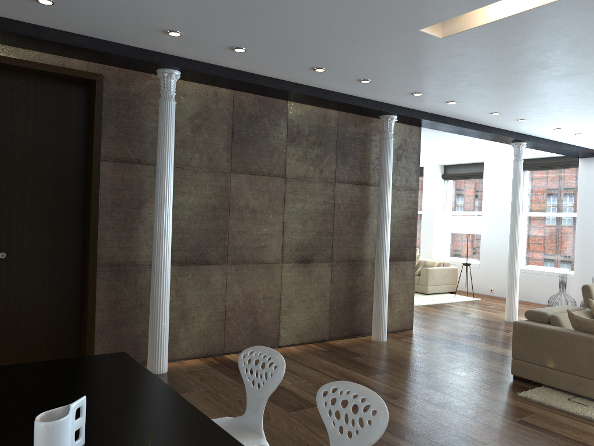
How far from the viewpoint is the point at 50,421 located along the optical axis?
163 centimetres

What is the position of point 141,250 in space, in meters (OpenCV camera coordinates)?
(-1.54, 0.27, 5.09)

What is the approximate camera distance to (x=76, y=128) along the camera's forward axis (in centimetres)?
494

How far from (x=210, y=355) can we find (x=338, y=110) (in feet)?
10.7

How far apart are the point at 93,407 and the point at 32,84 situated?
12.0ft

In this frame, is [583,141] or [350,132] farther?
[583,141]

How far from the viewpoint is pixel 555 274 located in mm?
10138

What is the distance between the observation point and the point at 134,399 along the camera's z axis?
2196mm

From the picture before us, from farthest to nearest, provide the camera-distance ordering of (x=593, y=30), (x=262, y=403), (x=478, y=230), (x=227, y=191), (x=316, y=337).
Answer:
(x=478, y=230)
(x=316, y=337)
(x=227, y=191)
(x=593, y=30)
(x=262, y=403)

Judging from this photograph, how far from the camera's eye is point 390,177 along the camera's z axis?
6595 millimetres

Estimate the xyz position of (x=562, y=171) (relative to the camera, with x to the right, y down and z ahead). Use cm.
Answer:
(540, -104, 1045)

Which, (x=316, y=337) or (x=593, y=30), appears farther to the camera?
(x=316, y=337)

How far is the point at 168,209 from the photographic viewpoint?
4.92 m

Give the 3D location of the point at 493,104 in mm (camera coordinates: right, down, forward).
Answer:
(2359, -1425, 6179)

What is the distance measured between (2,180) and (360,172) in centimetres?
407

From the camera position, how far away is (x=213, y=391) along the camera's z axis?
4473mm

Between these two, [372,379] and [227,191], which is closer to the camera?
[372,379]

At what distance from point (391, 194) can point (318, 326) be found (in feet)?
6.29

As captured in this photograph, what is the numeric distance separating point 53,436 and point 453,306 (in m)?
8.98

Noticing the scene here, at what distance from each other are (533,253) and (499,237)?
2.42 ft

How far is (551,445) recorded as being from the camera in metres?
3.65

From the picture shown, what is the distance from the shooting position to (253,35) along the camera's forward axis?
4.16 m

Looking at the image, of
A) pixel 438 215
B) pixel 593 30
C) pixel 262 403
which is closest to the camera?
pixel 262 403
